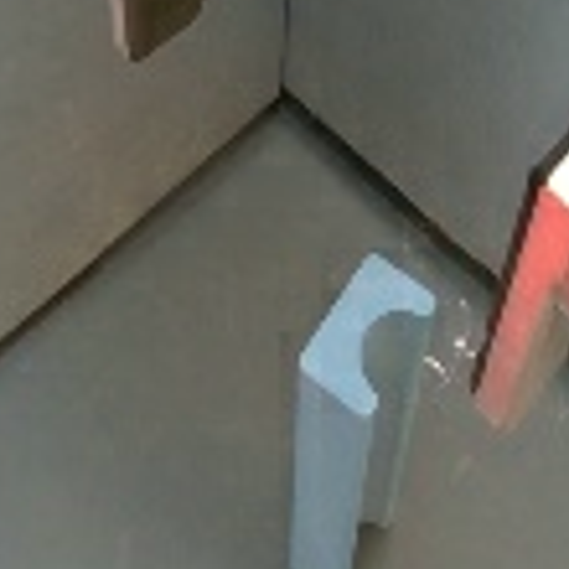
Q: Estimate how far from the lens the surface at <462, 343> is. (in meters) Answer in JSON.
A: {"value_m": 0.350}
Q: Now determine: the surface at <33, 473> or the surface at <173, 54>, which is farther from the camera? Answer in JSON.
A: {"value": "surface at <173, 54>"}
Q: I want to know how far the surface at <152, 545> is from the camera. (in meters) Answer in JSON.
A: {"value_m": 0.303}
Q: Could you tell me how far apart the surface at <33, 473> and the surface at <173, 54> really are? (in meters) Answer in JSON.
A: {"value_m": 0.157}
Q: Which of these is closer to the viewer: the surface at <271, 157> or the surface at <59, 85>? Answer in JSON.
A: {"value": "surface at <59, 85>"}
